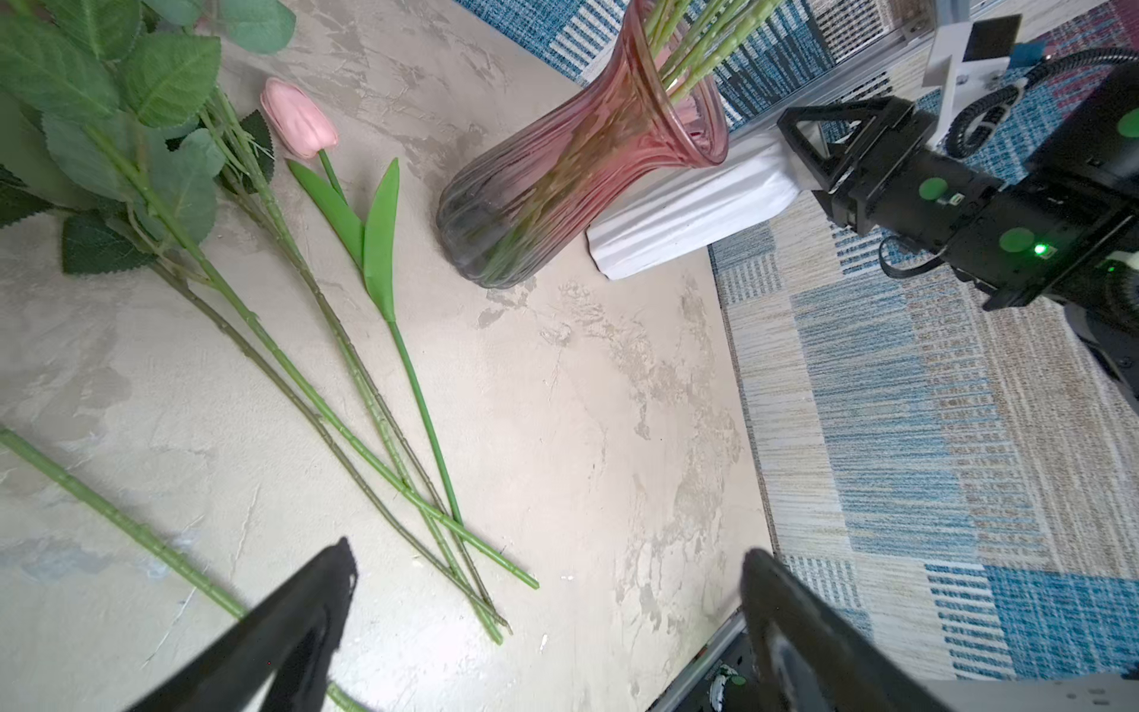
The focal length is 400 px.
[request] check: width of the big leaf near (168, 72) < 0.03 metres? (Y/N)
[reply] N.
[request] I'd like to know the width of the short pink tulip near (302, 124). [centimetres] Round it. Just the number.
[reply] 3
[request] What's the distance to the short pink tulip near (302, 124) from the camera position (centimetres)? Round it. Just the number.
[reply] 26
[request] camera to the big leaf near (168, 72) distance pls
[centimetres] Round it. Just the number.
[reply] 19
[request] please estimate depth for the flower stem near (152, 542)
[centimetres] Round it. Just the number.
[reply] 19
